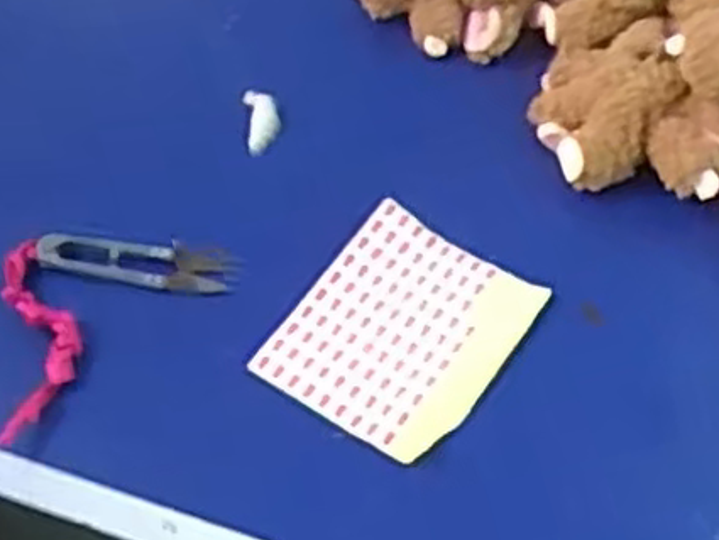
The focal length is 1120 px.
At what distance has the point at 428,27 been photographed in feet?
2.17

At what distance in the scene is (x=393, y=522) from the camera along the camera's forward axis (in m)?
0.50

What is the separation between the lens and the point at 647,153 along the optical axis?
598mm

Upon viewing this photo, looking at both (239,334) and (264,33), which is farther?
(264,33)

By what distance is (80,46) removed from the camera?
3.127 ft

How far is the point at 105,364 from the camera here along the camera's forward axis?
0.54 meters

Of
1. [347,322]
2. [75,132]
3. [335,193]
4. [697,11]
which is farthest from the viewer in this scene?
[75,132]

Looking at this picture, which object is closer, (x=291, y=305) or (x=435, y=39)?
(x=291, y=305)

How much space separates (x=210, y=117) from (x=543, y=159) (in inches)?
15.88

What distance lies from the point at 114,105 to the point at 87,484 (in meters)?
0.55

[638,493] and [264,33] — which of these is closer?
[638,493]

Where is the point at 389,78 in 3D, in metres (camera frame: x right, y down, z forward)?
(0.020, -0.129, 0.754)

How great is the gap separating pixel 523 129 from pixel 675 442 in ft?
0.69

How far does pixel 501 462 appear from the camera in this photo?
51.7 centimetres

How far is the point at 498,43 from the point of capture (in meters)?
0.66

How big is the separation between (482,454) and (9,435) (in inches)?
8.49

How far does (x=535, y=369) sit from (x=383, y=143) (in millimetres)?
297

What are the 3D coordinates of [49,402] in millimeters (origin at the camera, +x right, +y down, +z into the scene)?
(-147, 63, 527)

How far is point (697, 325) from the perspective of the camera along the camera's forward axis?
56.8cm

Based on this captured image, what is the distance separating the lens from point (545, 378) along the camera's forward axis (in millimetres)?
543

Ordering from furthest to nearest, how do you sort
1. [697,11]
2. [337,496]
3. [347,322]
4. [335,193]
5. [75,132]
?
[75,132] > [335,193] > [697,11] > [347,322] > [337,496]

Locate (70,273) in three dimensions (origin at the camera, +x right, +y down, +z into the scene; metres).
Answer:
(-0.148, 0.002, 0.564)

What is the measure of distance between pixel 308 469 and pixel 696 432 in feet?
0.59
